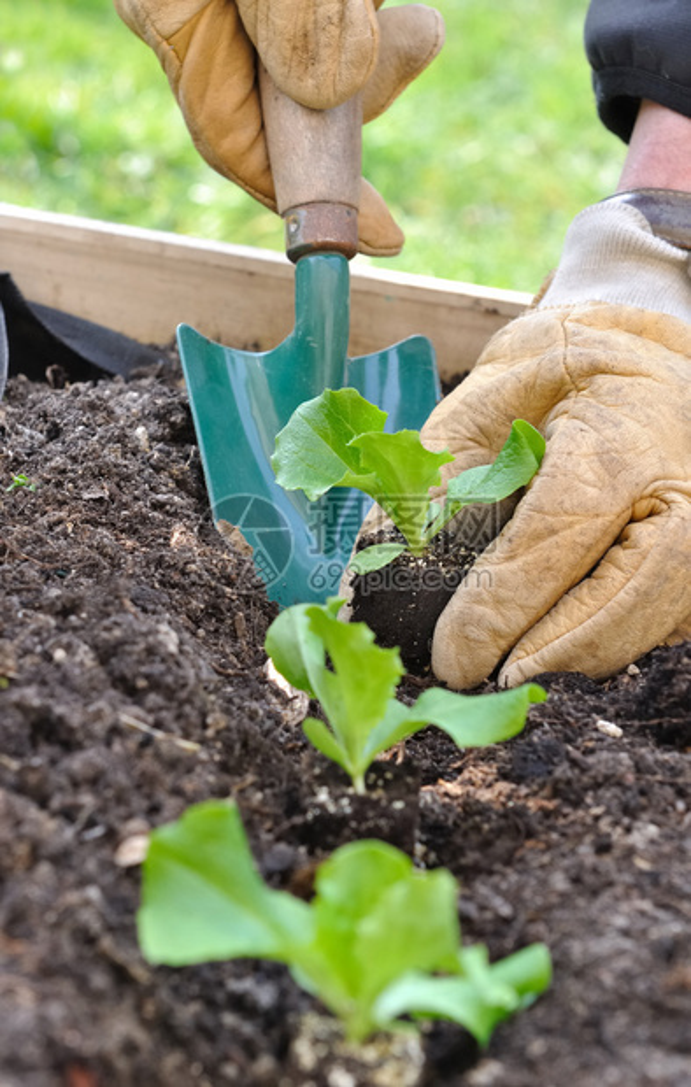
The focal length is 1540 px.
deeper of the lettuce seedling at (330, 935) and the garden trowel: the garden trowel
true distance the wooden trowel handle at (314, 170) to the lettuce seedling at (330, 935): 13.1 in
distance from camera to the wooden trowel handle: 22.7 in
true distance the garden trowel at (299, 362) to the point at (163, 407): 2.2 in
